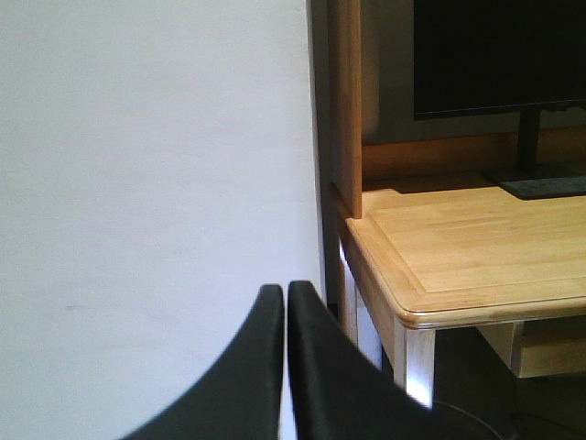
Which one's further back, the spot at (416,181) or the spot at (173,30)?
the spot at (416,181)

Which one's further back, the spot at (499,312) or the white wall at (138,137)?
the white wall at (138,137)

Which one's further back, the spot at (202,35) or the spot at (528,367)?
the spot at (202,35)

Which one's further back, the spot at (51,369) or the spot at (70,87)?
the spot at (51,369)

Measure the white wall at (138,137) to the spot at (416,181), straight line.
23.4 inches

